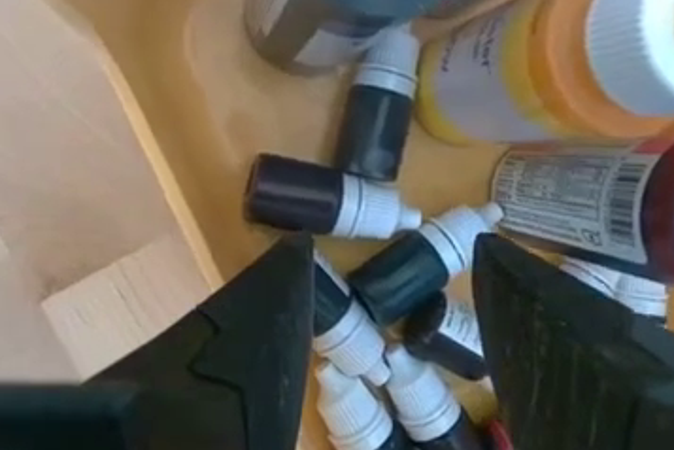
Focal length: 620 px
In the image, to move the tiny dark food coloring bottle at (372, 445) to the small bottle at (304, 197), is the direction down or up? up
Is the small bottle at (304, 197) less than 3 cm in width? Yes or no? yes
